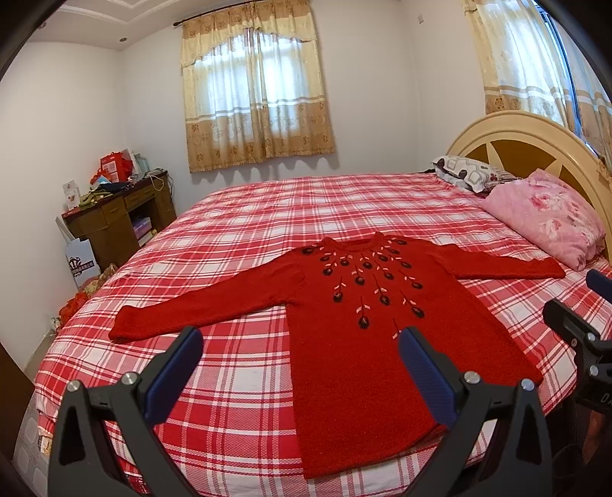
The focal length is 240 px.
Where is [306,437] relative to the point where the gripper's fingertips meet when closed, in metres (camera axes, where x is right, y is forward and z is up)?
(0.009, 0.084, -0.172)

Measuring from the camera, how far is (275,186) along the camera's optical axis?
4.441 ft

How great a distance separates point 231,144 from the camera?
2.088 m

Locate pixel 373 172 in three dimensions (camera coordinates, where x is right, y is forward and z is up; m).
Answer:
(0.790, 2.262, 0.929)

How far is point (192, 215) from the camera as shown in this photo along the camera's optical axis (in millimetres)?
1041

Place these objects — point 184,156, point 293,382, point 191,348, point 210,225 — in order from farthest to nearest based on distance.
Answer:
point 184,156 → point 210,225 → point 293,382 → point 191,348

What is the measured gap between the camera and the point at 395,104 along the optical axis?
73.41 inches

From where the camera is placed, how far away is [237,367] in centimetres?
31.8

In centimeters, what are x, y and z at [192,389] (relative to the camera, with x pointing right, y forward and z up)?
(-15.8, 28.1, -19.0)

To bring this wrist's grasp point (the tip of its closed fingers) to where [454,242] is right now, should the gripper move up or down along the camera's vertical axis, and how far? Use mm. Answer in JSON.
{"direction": "up", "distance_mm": 87}

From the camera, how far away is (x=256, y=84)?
176.9cm

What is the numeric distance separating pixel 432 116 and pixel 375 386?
2.393 meters

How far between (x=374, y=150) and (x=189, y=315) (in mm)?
2351

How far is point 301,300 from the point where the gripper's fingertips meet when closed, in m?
0.297

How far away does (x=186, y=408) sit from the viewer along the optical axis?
25.2 centimetres

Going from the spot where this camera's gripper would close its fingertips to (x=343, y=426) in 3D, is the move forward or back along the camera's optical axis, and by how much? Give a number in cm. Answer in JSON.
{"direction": "forward", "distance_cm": 8.9}

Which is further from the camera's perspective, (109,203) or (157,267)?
(109,203)

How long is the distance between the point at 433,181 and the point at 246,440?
1518 millimetres

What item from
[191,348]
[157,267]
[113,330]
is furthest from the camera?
[157,267]

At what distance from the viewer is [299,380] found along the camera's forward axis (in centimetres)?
28.4

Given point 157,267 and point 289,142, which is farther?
point 289,142

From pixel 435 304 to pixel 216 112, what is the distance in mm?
2461

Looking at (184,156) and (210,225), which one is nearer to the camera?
(210,225)

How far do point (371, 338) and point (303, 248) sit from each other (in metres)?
0.320

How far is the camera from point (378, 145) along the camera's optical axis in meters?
2.111

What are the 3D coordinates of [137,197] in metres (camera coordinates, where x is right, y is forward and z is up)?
(-1.491, 1.729, 0.586)

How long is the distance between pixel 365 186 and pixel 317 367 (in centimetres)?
107.4
